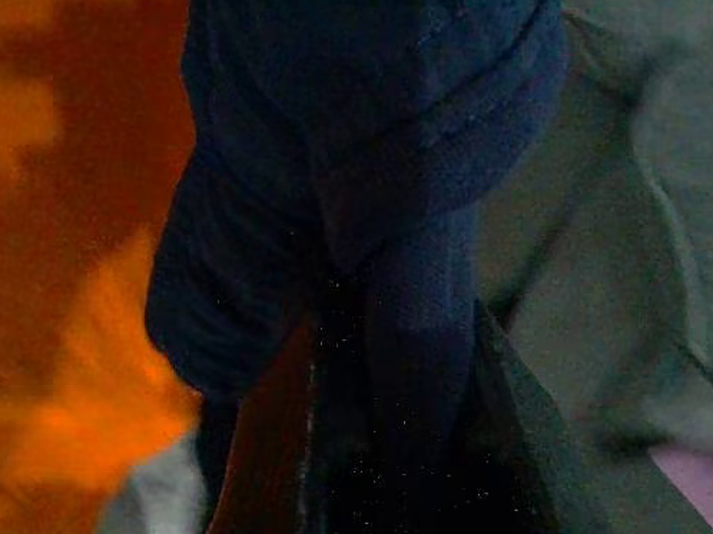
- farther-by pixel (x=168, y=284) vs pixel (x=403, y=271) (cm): 5.9
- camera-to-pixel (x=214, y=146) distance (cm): 10.4
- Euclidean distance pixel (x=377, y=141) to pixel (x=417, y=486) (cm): 4.0
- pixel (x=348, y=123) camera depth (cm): 7.1
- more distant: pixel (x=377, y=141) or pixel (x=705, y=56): pixel (x=705, y=56)
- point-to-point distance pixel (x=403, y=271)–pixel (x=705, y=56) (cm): 39.5
